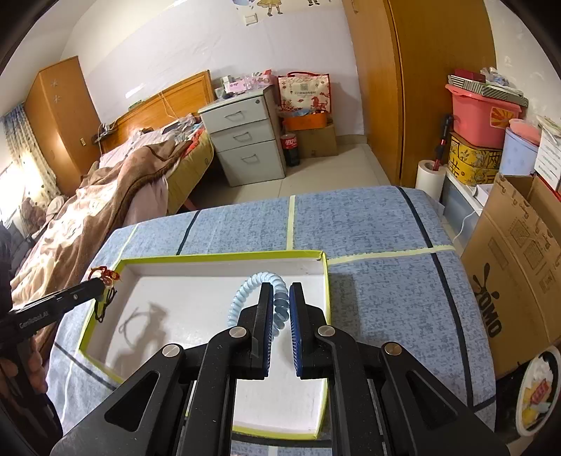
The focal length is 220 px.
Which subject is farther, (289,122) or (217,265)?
(289,122)

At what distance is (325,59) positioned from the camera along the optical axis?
1.093m

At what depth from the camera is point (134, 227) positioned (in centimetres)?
36.1

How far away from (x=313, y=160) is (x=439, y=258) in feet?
4.489

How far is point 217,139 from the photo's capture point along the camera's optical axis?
3.780 ft

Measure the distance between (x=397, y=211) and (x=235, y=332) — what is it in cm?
23.4

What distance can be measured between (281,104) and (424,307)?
1466 mm

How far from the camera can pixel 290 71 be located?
1189 mm

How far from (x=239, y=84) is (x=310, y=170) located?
769 mm

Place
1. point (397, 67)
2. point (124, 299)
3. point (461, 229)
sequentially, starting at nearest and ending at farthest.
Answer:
1. point (124, 299)
2. point (397, 67)
3. point (461, 229)

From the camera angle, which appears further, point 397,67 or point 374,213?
point 397,67

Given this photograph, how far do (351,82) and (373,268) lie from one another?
5.088ft

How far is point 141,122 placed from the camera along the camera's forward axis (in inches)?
55.99

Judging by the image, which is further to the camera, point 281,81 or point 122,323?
point 281,81

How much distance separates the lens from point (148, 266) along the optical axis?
240 mm

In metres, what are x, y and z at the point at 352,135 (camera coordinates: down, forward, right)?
(-0.775, 1.470, 0.570)

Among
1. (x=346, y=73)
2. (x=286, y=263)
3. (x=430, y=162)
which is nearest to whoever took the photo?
(x=286, y=263)

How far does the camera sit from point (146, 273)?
0.252m

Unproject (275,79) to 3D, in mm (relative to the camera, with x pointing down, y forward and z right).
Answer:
(-1055, 1181, -22)

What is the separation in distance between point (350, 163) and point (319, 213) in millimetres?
1217

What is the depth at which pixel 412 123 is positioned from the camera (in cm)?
65.7

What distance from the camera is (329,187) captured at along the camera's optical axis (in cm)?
117.1

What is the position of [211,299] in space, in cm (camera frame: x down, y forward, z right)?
(6.5, 20.7, -6.9)
